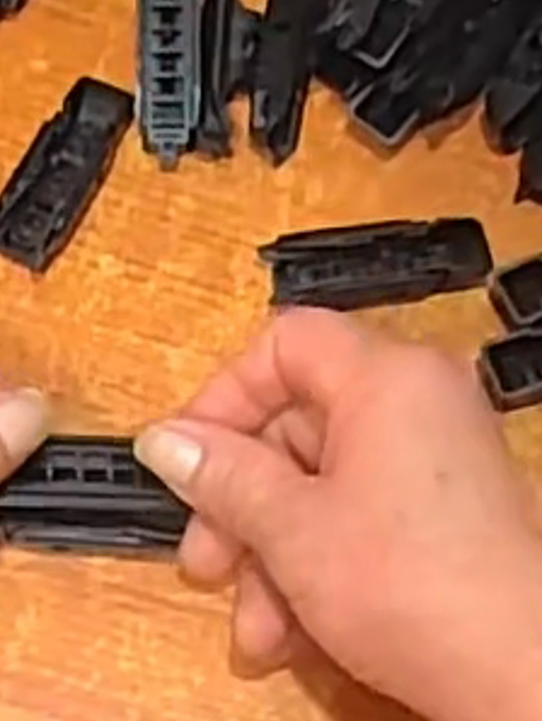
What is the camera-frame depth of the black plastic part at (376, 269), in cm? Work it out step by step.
Opposite edges: (270, 277), (490, 251)
True size across the line of sight ≈ 6.7 cm
Size in pixels = √((490 - 270)² + (277 - 251)²) = 222 px
Focal length ≈ 1400 px
Distance = focal length × true size / size in pixels = 1400 × 6.7 / 222 = 42.3 cm
